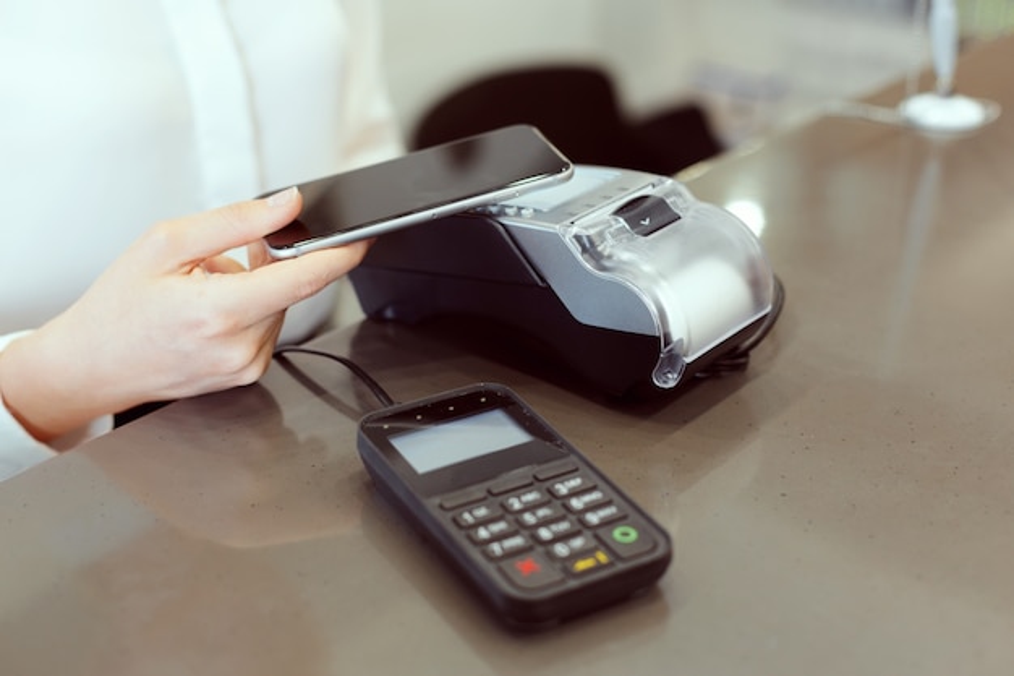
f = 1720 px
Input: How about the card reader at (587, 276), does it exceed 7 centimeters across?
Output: Yes.
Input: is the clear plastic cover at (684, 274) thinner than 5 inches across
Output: Yes.
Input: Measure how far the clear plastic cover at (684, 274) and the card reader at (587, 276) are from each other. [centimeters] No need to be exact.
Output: Around 4 centimeters, point to point.
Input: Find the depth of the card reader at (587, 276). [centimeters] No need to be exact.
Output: 74 centimeters.
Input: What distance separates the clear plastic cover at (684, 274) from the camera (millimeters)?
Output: 739 millimeters.
